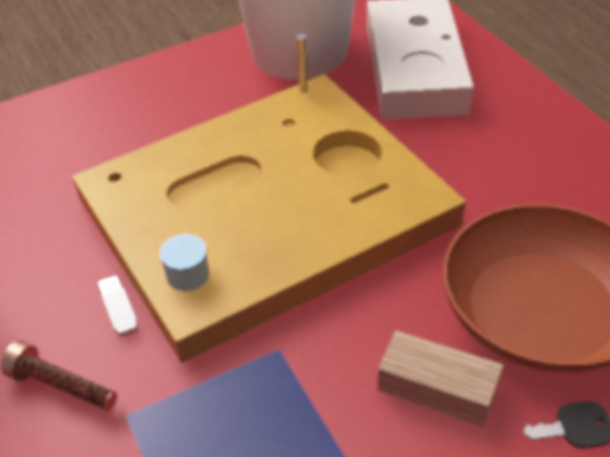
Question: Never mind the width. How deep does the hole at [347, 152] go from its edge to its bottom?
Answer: Approx. 15mm.

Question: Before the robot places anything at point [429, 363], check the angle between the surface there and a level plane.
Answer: Approx. 0°.

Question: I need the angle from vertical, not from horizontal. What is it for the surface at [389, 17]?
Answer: Approx. 90°.

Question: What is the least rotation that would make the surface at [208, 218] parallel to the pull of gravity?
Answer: Approx. 89°.

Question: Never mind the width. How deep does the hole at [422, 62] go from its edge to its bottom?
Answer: Approx. 4mm.

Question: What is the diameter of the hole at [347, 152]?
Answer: Approx. 48mm.

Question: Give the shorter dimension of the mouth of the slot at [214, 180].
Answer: Approx. 32mm.

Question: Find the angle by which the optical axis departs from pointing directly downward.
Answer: Approx. 44°.

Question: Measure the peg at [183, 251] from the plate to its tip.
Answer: Approx. 21mm.

